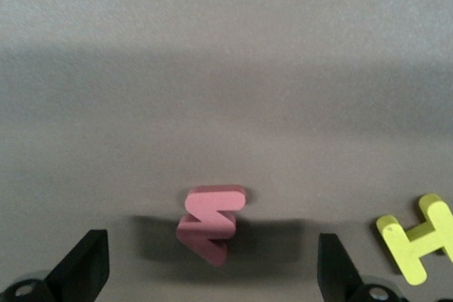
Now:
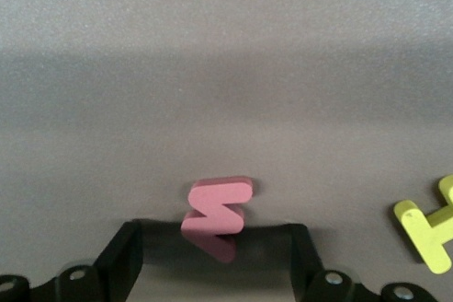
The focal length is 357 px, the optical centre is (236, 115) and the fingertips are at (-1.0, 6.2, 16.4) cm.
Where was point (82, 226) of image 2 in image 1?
[82, 224]
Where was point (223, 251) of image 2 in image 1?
[215, 255]
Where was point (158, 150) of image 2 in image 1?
[158, 156]
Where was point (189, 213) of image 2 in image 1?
[184, 217]
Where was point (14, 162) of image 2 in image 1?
[20, 161]
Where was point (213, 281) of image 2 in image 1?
[203, 278]
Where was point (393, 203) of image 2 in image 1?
[376, 218]
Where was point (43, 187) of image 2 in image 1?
[46, 186]
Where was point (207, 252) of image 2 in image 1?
[199, 255]
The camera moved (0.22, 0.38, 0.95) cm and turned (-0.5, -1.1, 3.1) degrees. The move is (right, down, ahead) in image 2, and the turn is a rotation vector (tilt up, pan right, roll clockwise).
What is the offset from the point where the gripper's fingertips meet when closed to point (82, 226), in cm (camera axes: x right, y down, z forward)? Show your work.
Match in image 1: (82, 224)
Lens distortion: small
Corrected for the turn = (82, 224) rotated by (0.5, 1.1, -3.1) degrees = (96, 228)
Disparity in x = 96 − 82 = 14 px
Pixels from centre = 96 − 236 = -140 px
Depth = (focal length × move right − pixels from centre × move ahead) ÷ disparity = (357 × 0.22 − (-140) × 0.95) ÷ 14 = (78.54 − (-133)) ÷ 14 = 211.54 ÷ 14 = 15.1 cm
Right of the camera = (x − centre x) × depth ÷ focal length = (82 − 236) × 15.1 ÷ 357 = -6.5 cm
Down from the camera = (y − centre y) × depth ÷ focal length = (226 − 115) × 15.1 ÷ 357 = 4.7 cm
From the fingertips = (right, down, depth) − fingertips = (-6.5, 4.7, 15.1) − (-1.0, 6.2, 16.4) = (-5.5, -1.5, -1.3) cm
Would the fingertips close on that exact spot? no
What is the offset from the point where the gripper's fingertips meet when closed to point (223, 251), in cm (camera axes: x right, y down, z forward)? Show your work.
Match in image 1: (215, 255)
Lens distortion: small
Corrected for the turn = (215, 255) rotated by (0.5, 1.1, -3.1) degrees = (229, 252)
Disparity in x = 229 − 223 = 6 px, too small to triangulate
Estimated depth ≈ 14.5 cm
Right of the camera = (x − centre x) × depth ÷ focal length = (223 − 236) × 14.5 ÷ 357 = -0.5 cm
Down from the camera = (y − centre y) × depth ÷ focal length = (251 − 115) × 14.5 ÷ 357 = 5.5 cm
From the fingertips = (right, down, depth) − fingertips = (-0.5, 5.5, 14.5) − (-1.0, 6.2, 16.4) = (0.5, -0.7, -1.9) cm
Would the fingertips close on that exact spot? yes
